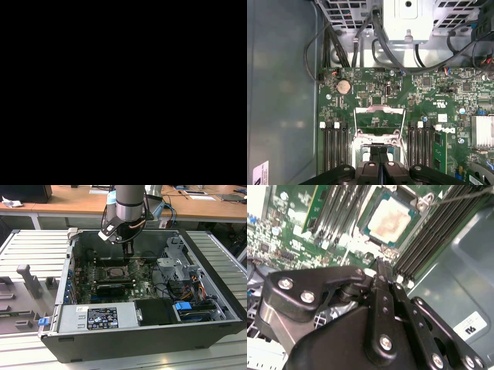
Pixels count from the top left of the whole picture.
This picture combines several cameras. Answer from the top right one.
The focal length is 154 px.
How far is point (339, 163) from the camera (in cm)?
22.3
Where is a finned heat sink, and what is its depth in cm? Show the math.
Pixel: (482, 131)
Endpoints: (482, 115), (482, 147)
Size in the image = 147 - 115 = 32 px
Actual size ≈ 4.4 cm
Distance from the camera = focal length * actual size / size in the image = 154 * 4.4 / 32 = 21.2 cm
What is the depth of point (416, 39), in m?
0.15
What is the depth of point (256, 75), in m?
0.12
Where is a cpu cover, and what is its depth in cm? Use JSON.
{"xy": [380, 107], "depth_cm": 22.3}
